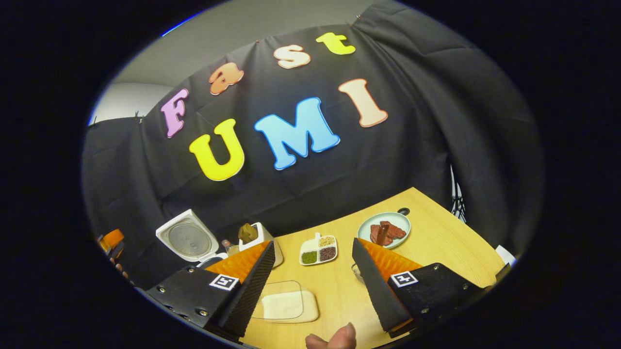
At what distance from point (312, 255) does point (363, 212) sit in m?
0.33

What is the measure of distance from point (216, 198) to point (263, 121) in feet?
1.85

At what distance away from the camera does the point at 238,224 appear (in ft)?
2.74

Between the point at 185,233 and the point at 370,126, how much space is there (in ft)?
3.31

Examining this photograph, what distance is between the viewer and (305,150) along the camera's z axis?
2.459 ft

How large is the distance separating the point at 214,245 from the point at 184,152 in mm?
628

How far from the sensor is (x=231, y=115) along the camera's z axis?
0.68 meters

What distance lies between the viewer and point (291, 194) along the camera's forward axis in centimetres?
80.3

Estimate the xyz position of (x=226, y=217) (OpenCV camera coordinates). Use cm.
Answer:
(-51.9, 27.6, 82.0)

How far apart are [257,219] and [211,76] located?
1058 mm

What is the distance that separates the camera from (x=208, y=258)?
19.41 inches

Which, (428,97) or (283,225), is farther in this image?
(283,225)

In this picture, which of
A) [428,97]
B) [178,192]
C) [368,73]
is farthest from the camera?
[178,192]

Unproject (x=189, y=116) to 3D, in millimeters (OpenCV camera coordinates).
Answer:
(-726, -413, 638)

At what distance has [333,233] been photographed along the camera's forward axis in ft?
2.13

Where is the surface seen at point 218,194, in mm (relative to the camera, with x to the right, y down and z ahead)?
(-535, 107, 773)

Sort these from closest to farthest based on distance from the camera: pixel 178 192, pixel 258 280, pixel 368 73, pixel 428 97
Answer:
pixel 258 280, pixel 428 97, pixel 368 73, pixel 178 192

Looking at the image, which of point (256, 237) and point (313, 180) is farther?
point (313, 180)

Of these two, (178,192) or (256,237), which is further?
(178,192)

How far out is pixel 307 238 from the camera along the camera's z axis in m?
0.68

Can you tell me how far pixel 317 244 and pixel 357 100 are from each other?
2.580ft

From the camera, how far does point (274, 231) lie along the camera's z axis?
0.86 meters

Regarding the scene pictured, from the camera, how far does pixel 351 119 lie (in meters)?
0.70
